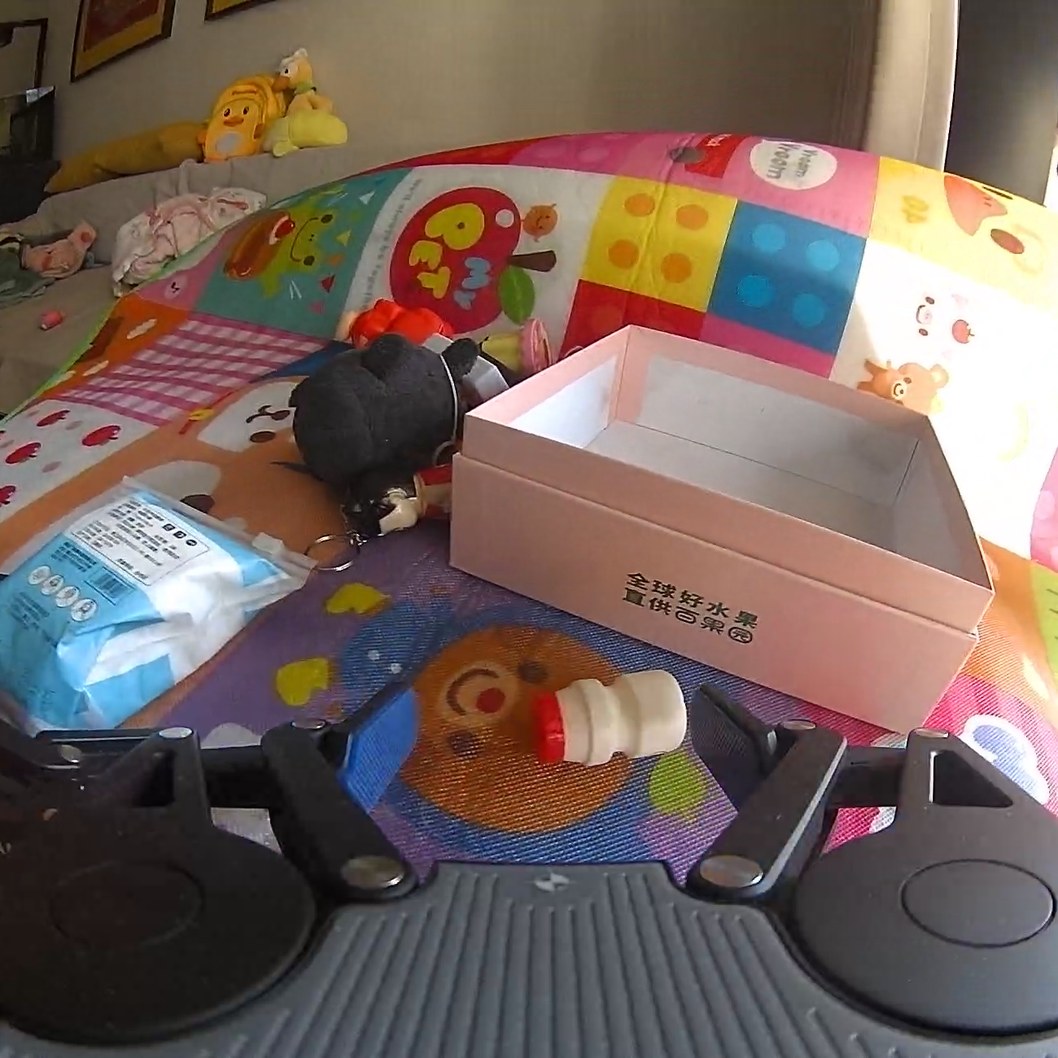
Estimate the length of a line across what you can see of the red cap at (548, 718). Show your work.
True size ≈ 2.1 cm
Edges: (547, 693), (551, 762)
Apparent size = √((551 − 547)² + (762 − 693)²) = 69 px
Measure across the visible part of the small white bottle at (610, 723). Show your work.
True size ≈ 2.1 cm
Edges: (605, 685), (614, 754)
Apparent size = √((614 − 605)² + (754 − 685)²) = 70 px
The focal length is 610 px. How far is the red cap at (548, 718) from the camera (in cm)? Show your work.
Depth = focal length × true size ÷ apparent size = 610 × 2.1 ÷ 69 = 18.6 cm
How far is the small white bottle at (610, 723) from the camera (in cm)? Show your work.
Depth = focal length × true size ÷ apparent size = 610 × 2.1 ÷ 70 = 18.3 cm
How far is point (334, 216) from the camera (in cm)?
48.7
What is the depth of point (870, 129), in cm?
48.4
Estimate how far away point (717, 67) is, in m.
0.908
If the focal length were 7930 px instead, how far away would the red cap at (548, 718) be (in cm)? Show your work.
Depth = focal length × true size ÷ apparent size = 7930 × 2.1 ÷ 69 = 241.3 cm
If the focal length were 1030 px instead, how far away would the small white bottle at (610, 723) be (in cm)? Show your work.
Depth = focal length × true size ÷ apparent size = 1030 × 2.1 ÷ 70 = 30.9 cm
